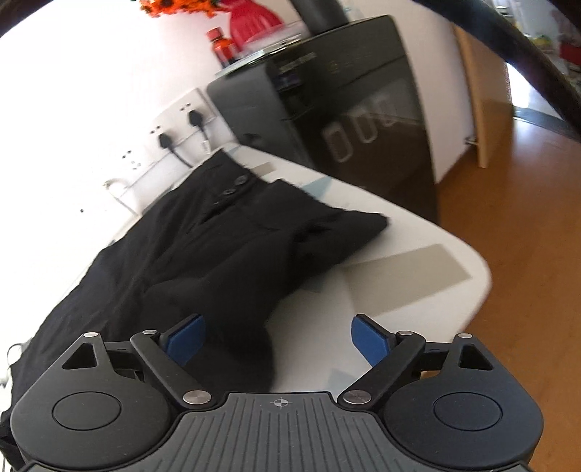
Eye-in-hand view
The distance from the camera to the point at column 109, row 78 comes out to 41.5 cm.
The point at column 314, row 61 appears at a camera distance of 32.1 cm.
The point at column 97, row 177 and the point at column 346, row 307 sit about 58.5 cm from each other.
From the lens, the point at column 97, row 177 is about 48.7 cm away.
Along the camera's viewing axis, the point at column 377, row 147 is 45.3 cm out.
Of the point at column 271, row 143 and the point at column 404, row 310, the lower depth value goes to the point at column 404, row 310.
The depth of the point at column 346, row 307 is 17.8 cm.
